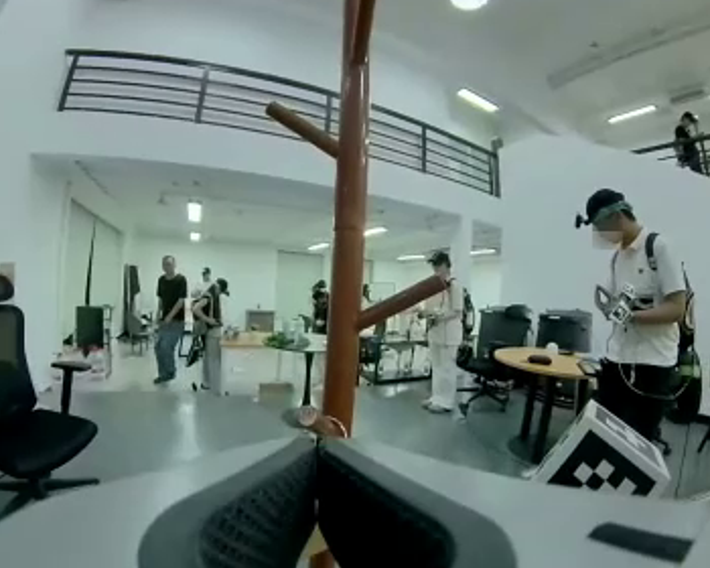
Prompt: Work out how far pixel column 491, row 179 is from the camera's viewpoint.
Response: 5.016 m.

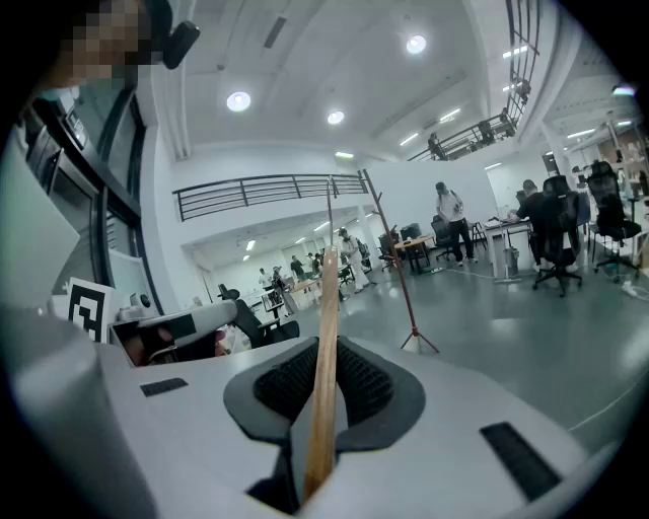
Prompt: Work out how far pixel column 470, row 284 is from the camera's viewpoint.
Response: 1.958 m.

